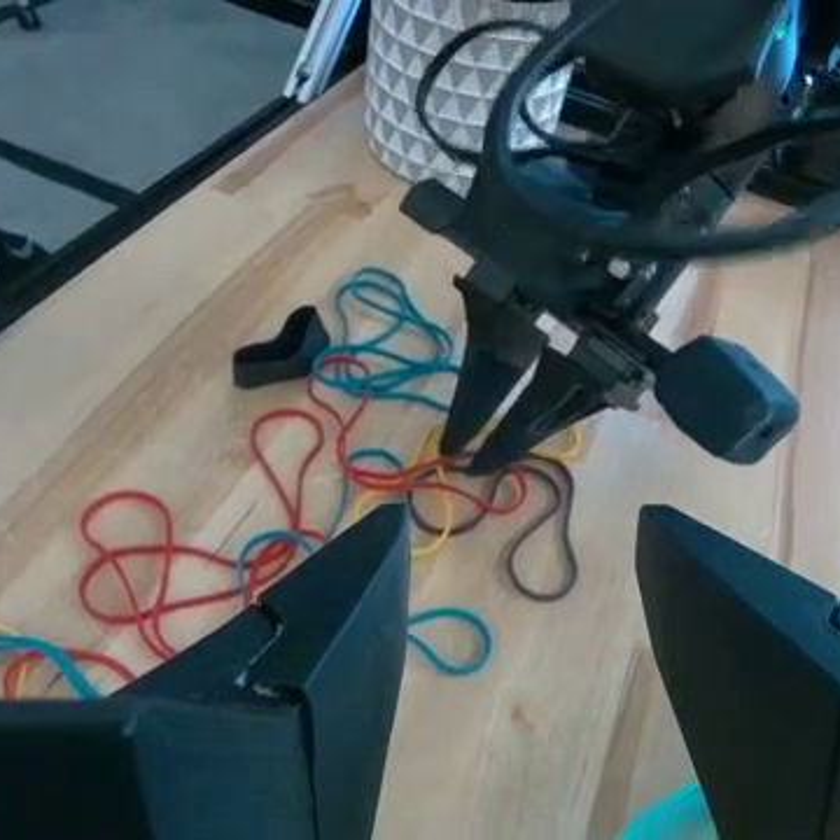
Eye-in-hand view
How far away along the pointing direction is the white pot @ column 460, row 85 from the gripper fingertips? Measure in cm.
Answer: Approximately 38.4 centimeters.
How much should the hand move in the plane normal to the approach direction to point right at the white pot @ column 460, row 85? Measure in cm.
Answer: Shift 1.7 centimeters to the left and 8.0 centimeters up.
